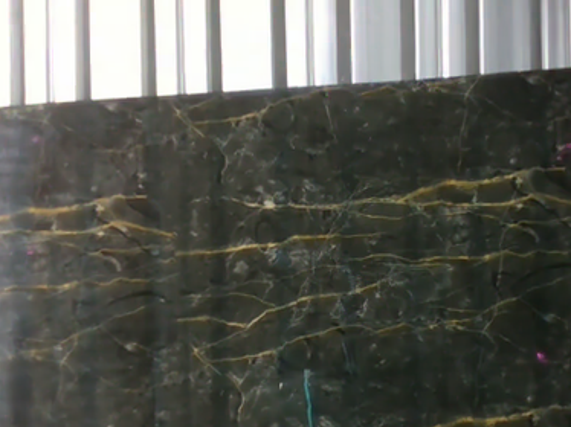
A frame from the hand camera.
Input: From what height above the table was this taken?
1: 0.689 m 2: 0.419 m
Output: 2
